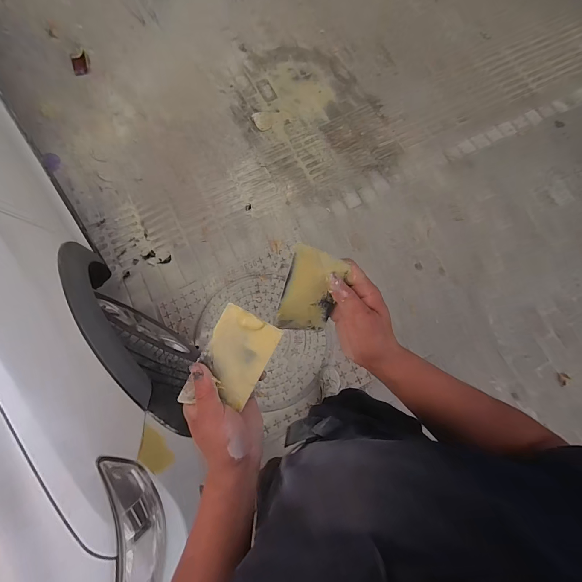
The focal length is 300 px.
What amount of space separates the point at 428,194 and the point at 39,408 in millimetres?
1791

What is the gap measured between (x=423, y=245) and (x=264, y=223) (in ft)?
2.830

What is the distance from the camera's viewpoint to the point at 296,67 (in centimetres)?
190.8

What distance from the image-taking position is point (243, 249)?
5.311ft

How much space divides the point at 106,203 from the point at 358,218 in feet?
4.675

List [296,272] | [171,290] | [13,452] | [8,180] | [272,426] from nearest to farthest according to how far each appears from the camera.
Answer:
1. [296,272]
2. [13,452]
3. [8,180]
4. [272,426]
5. [171,290]

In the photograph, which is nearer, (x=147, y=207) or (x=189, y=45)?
(x=147, y=207)

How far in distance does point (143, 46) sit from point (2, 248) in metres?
1.919

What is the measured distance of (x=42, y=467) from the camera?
0.607m

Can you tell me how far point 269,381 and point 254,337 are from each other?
3.851ft

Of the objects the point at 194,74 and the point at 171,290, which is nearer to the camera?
the point at 171,290

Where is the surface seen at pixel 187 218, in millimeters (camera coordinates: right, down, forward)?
(-576, -407, 1670)

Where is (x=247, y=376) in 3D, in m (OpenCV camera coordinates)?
(-0.052, 0.103, 0.357)

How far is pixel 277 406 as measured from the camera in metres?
1.434

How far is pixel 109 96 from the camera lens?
1.861 m

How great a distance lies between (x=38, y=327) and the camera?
70.3 cm

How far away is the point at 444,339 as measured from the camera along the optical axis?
145.2cm

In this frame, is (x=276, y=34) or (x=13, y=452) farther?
(x=276, y=34)

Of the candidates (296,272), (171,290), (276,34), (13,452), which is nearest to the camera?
(296,272)

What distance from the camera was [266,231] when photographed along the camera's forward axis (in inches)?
64.72

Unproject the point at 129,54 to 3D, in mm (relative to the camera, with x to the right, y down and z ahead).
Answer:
(-1033, -1514, 1912)

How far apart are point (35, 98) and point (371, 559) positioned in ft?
8.865

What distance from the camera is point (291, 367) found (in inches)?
57.99
